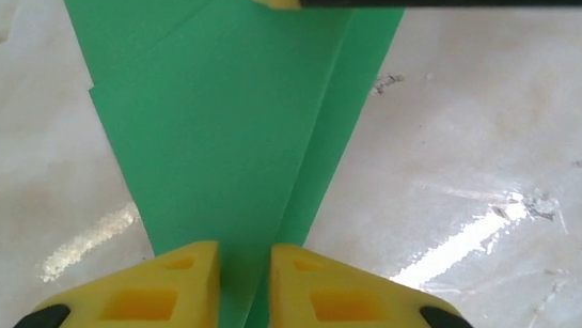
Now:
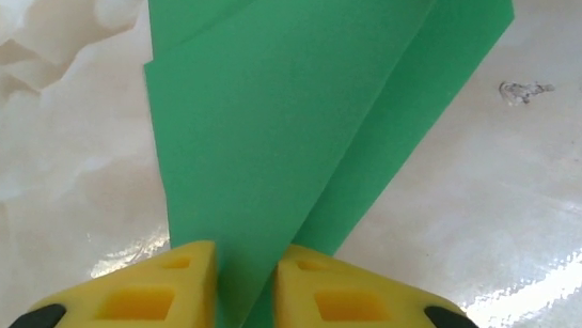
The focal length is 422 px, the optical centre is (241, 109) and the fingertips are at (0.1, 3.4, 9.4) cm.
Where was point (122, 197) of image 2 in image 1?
[8, 213]
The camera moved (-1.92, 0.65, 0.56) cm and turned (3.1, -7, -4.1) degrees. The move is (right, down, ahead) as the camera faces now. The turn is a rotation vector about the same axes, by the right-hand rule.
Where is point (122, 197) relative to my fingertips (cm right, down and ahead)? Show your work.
Match in image 1: (8, 213)
Lens distortion: small
Corrected for the turn = (8, 213) rotated by (-3.1, 7, 4.1) degrees = (62, 216)
Parallax in x = 62 - 122 = -60 px
Pixels from centre = 62 - 241 = -179 px
Depth = (focal length * move right - pixels from centre * move ahead) / parallax = (422 * (-1.92) - (-179) * 0.56) / (-60) = (-810.24 - (-100.24)) / (-60) = -710 / (-60) = 11.8 cm
Right of the camera = (x - centre x) * depth / focal length = (122 - 241) * 11.8 / 422 = -3.3 cm
Down from the camera = (y - centre y) * depth / focal length = (197 - 109) * 11.8 / 422 = 2.5 cm
From the fingertips = (right, down, depth) - fingertips = (-3.3, 2.5, 11.8) - (0.1, 3.4, 9.4) = (-3.4, -0.9, 2.4) cm
Would closing now pinch that exact spot? no
